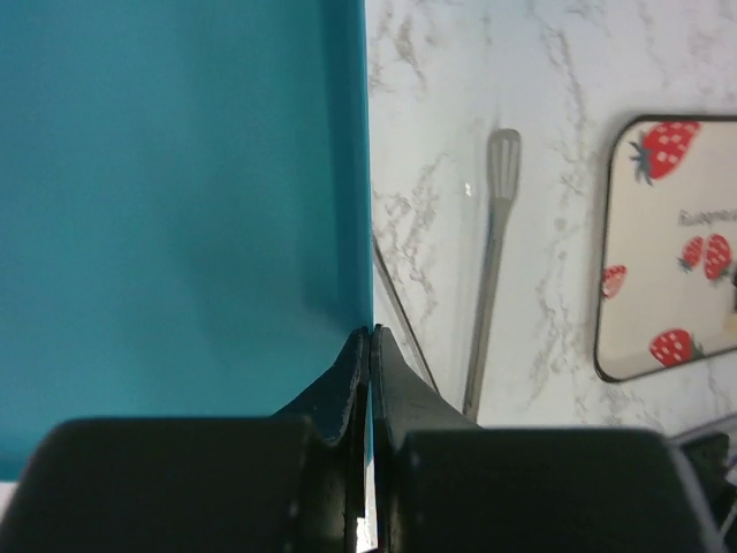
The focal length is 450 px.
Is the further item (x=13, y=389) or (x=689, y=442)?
(x=689, y=442)

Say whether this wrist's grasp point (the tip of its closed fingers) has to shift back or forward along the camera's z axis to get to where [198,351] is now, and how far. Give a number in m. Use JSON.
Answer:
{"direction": "forward", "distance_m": 0.027}

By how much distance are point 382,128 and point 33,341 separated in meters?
0.255

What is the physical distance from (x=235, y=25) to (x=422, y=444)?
6.20 inches

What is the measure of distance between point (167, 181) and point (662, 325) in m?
0.525

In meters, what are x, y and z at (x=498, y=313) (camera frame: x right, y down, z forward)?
(0.113, 0.033, 0.412)

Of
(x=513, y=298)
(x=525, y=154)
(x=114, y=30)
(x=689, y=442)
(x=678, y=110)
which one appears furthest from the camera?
(x=689, y=442)

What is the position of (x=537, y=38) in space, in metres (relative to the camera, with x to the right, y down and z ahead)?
(0.134, -0.198, 0.369)

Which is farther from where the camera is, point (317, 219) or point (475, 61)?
point (475, 61)

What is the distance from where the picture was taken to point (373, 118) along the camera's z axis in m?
0.332

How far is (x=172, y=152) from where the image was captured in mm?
158

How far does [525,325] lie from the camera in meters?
0.427

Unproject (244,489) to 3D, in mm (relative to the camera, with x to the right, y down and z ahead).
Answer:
(-9, 15, 31)

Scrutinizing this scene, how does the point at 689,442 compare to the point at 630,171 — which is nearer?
the point at 630,171

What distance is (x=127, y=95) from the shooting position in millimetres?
153

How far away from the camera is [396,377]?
9.6 cm

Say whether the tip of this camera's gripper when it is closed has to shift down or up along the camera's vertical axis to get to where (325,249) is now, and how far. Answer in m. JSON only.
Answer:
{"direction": "up", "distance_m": 0.029}

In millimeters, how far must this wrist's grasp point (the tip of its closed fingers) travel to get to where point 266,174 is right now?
68

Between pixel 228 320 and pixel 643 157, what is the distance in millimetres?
430

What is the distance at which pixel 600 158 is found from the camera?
41.9 centimetres

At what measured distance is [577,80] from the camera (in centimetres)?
39.2

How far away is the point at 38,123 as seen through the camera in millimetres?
154

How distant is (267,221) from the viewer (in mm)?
165

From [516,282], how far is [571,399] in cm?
15.7

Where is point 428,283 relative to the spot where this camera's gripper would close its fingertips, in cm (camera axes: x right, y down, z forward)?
(4.7, -1.4, 23.0)

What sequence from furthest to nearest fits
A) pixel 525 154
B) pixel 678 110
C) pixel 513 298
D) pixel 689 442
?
pixel 689 442
pixel 678 110
pixel 513 298
pixel 525 154

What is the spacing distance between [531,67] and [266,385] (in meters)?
0.339
